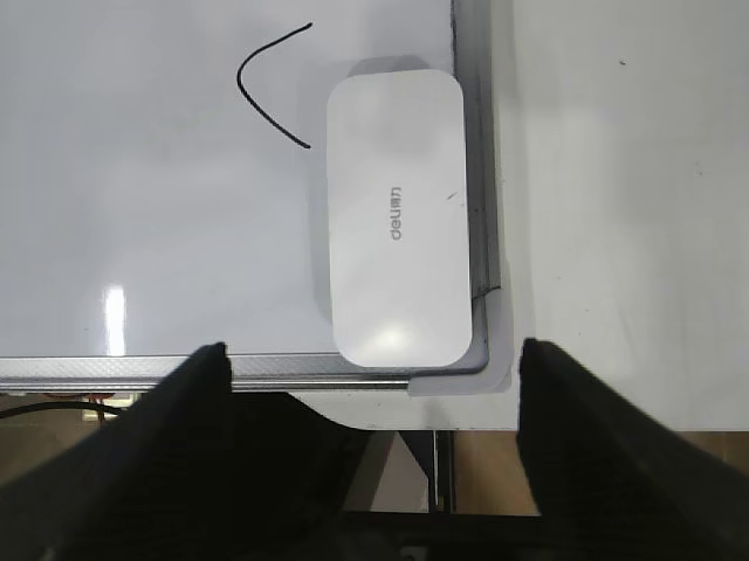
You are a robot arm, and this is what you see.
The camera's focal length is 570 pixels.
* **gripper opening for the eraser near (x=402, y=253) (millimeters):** 59
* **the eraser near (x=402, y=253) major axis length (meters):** 0.129
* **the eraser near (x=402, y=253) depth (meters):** 0.240
